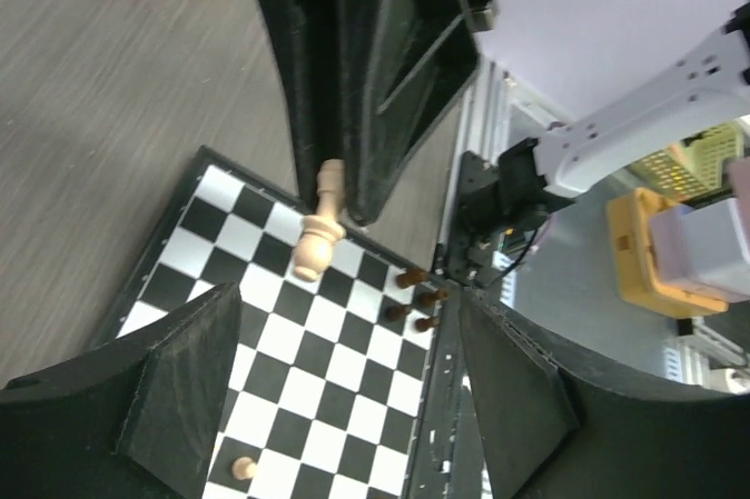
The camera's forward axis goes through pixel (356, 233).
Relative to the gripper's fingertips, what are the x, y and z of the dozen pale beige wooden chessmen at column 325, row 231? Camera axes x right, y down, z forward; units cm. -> (-0.7, -1.9, 0.9)
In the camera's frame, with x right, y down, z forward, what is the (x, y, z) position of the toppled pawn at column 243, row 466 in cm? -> (-8.8, 18.1, 37.2)
